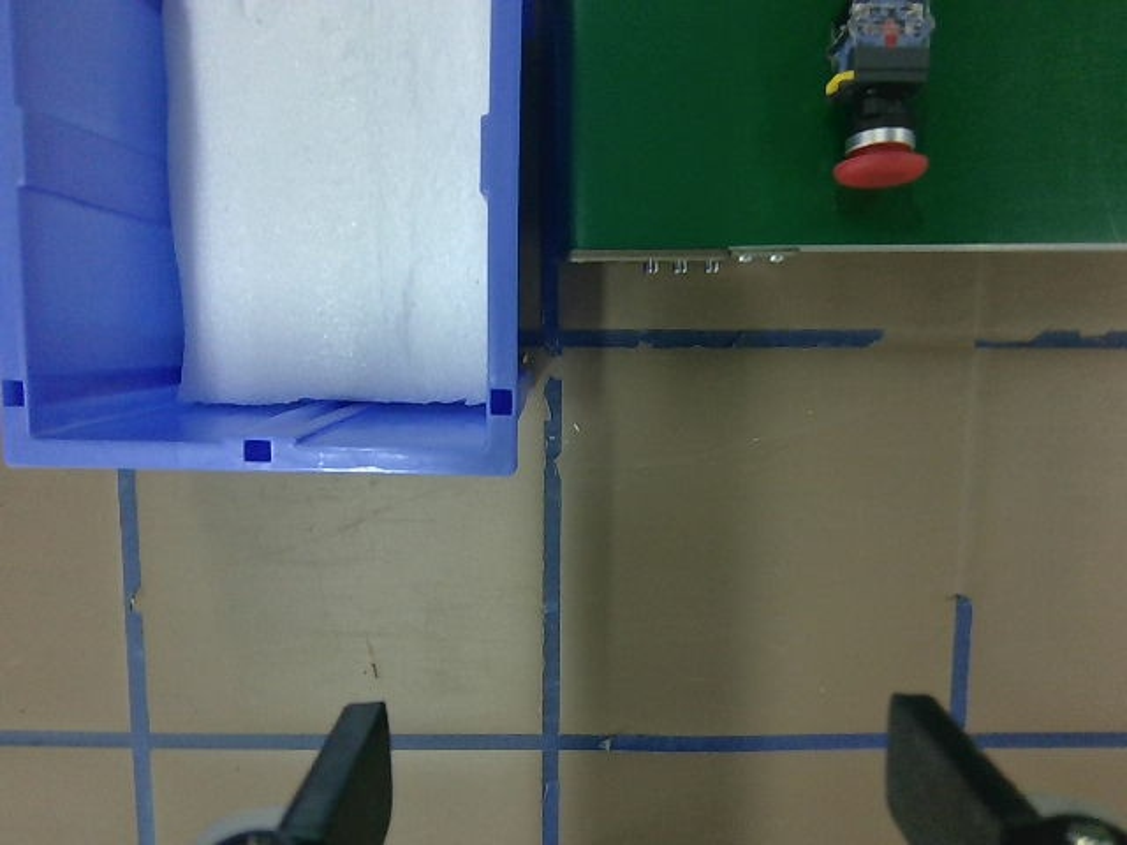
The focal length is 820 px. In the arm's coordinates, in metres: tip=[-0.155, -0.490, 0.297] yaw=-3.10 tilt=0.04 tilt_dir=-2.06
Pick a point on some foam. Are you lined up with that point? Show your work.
Foam: at (326, 115)
Going straight down, the gripper lands at: (583, 485)
Error right in the picture ≈ -0.127 m
Error up in the picture ≈ 0.195 m
Picture right, in the arm's axes = (cos(yaw), sin(yaw)) = (cos(-3.10), sin(-3.10)) = (-0.999, -0.042)
Picture up, in the arm's axes = (-sin(yaw), cos(yaw)) = (0.042, -0.999)
Move = error right × picture right + error up × picture up = -0.127 × (-0.999, -0.042) + 0.195 × (0.042, -0.999) = (0.135, -0.189) m
Goal = tip + move = (-0.155, -0.490) + (0.135, -0.189) = (-0.020, -0.679) m
Distance to move = √(0.135² + (-0.189)²) = 0.232 m
Lined up (within 0.02 m)? 0.232 ≥ 0.02, so no
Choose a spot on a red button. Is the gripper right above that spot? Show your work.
Red button: at (883, 166)
Going straight down, the gripper lands at: (583, 485)
Error right in the picture ≈ 0.130 m
Error up in the picture ≈ 0.153 m
Picture right, in the arm's axes = (cos(yaw), sin(yaw)) = (cos(-3.10), sin(-3.10)) = (-0.999, -0.042)
Picture up, in the arm's axes = (-sin(yaw), cos(yaw)) = (0.042, -0.999)
Move = error right × picture right + error up × picture up = 0.130 × (-0.999, -0.042) + 0.153 × (0.042, -0.999) = (-0.123, -0.158) m
Goal = tip + move = (-0.155, -0.490) + (-0.123, -0.158) = (-0.278, -0.648) m
Distance to move = √((-0.123)² + (-0.158)²) = 0.200 m
Lined up (within 0.02 m)? 0.200 ≥ 0.02, so no
